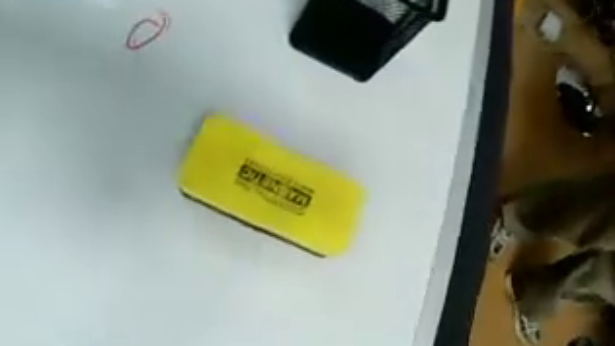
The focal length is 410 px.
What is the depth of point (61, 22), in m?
0.220
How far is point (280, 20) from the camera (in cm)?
29.6
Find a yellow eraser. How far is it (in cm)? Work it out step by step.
Pixel: (295, 198)
Endpoints: (190, 147), (356, 230)
Size in pixels = sqrt((356 - 190)^2 + (230 - 147)^2) = 186 px
Physical size ≈ 11.1 cm
Depth = focal length * physical size / size in pixels = 410 * 11.1 / 186 = 24.5 cm
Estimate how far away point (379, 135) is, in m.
0.308
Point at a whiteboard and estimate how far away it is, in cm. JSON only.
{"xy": [55, 90], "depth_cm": 21.1}
